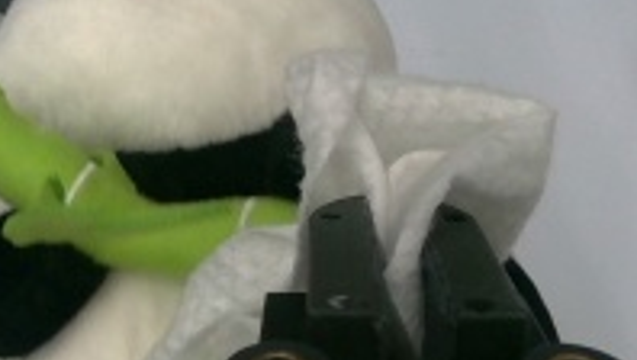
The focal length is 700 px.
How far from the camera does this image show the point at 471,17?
306mm

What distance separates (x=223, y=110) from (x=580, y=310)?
158 millimetres

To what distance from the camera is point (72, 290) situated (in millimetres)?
147

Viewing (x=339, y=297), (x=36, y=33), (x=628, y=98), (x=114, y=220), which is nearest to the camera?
(x=339, y=297)

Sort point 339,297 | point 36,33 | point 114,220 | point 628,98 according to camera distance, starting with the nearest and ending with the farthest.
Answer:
point 339,297
point 114,220
point 36,33
point 628,98

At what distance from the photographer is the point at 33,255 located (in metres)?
0.148

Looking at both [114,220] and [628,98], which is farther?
[628,98]

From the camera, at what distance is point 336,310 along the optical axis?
0.251 ft

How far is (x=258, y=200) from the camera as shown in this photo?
0.465 ft

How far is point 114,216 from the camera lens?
0.469 feet

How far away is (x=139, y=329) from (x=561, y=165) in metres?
0.194

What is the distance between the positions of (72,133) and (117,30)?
1.03 inches

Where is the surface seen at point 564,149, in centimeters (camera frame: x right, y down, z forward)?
(9.8, -1.2, 28.0)

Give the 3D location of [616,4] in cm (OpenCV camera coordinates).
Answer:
(13.2, -7.7, 31.1)

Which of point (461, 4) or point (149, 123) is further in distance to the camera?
point (461, 4)

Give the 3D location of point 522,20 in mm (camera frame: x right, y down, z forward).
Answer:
(89, -69, 306)

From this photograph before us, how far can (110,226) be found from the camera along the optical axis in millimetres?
142

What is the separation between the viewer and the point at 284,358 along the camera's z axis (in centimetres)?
7.3

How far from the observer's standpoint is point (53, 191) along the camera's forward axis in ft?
0.477

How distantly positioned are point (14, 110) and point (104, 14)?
31mm

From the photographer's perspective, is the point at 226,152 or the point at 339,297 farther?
the point at 226,152

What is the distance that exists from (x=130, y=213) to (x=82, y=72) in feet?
0.128

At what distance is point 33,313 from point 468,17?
226 millimetres
